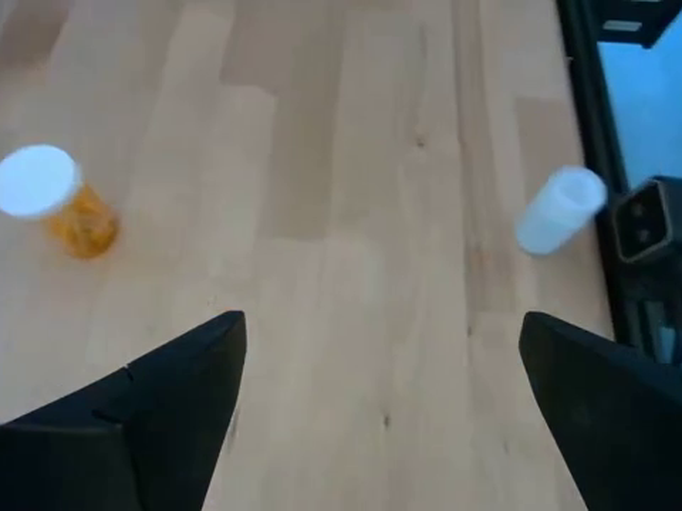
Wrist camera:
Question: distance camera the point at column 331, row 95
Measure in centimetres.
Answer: I'd say 36.5 centimetres.

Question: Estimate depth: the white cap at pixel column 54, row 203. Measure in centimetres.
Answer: It's roughly 24.6 centimetres from the lens.

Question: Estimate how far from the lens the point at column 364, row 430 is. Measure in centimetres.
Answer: I'd estimate 26.5 centimetres.

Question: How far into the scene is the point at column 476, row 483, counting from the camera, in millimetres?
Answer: Around 256 millimetres.

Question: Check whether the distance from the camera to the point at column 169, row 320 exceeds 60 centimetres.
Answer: No

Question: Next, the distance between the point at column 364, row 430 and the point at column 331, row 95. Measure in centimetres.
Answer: I'd say 25.0 centimetres.

